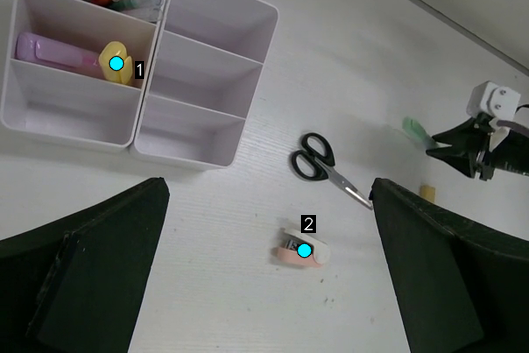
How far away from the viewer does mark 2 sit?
In camera coordinates, mark 2 has a depth of 42.6cm.

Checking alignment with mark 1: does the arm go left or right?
Mark 1 is positioned to the gripper's left.

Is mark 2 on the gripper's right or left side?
With the gripper as reference, mark 2 sits to the right.

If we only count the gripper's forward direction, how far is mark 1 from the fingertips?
The forward distance from the fingertips along the tool axis to mark 1 is 12.9cm.

